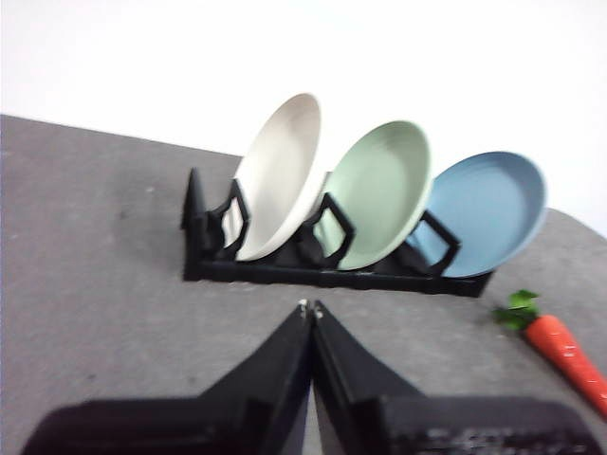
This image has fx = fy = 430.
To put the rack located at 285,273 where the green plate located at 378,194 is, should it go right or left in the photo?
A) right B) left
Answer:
A
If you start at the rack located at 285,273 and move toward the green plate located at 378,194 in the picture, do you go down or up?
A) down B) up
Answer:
B
